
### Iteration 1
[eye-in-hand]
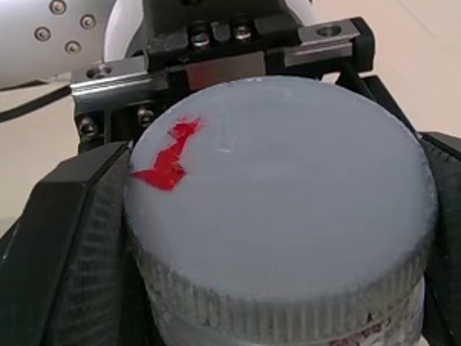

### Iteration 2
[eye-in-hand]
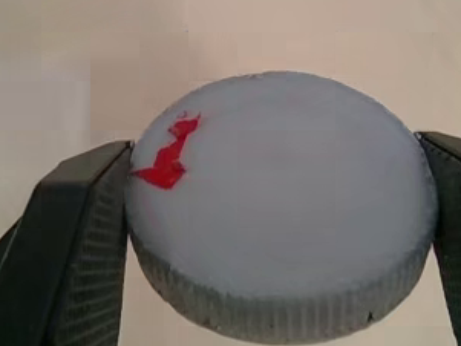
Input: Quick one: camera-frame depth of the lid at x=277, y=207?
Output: Roughly 8.7 cm.
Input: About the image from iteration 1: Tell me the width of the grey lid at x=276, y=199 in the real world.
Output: 4.5 cm or so.
